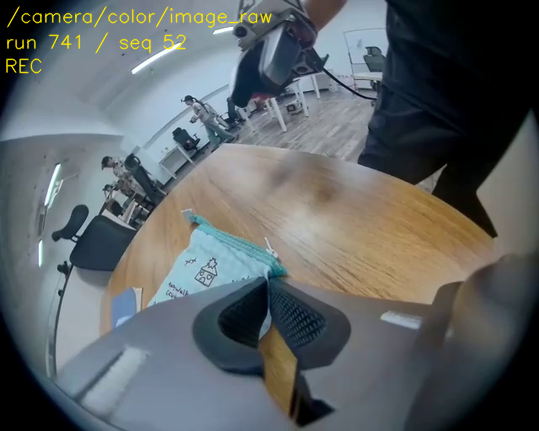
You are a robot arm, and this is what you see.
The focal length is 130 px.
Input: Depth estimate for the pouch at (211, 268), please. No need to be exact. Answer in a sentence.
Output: It's roughly 122 mm from the lens.
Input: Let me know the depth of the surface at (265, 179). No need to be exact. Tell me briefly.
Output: 195 mm from the camera.
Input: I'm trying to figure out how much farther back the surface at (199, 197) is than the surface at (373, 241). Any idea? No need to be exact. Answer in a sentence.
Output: Depth difference is 163 mm.
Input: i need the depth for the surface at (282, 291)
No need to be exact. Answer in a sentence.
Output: It's 80 mm away.
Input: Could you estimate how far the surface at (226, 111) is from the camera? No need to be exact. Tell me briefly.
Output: 3229 mm from the camera.
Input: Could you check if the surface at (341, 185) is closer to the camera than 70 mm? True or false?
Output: false
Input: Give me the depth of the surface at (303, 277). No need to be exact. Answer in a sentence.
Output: I'd estimate 99 mm.
